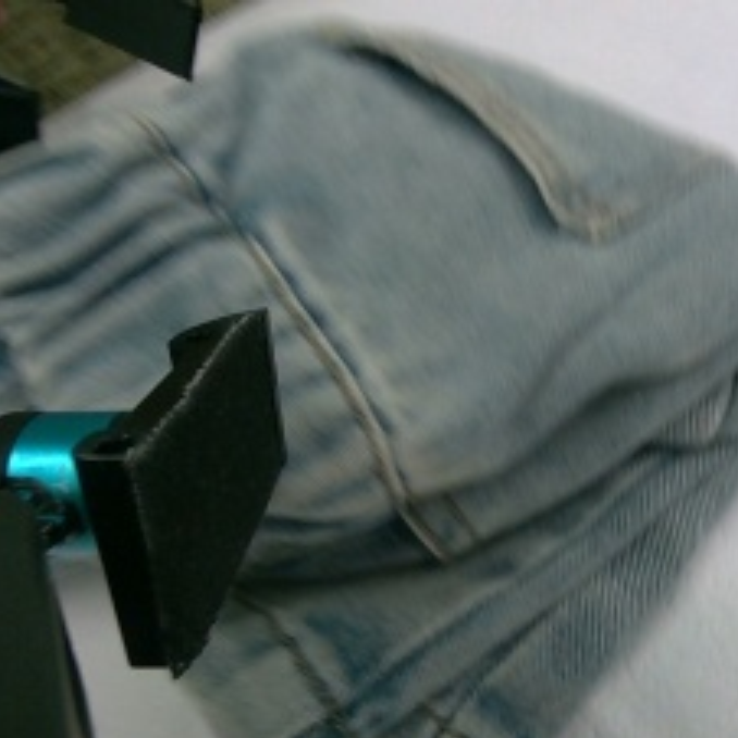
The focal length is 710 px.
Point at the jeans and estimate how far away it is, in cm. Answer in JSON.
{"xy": [439, 328], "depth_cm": 12.7}
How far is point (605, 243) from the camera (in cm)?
14.0
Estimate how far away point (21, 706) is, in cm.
4.7
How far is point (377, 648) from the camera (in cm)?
12.1
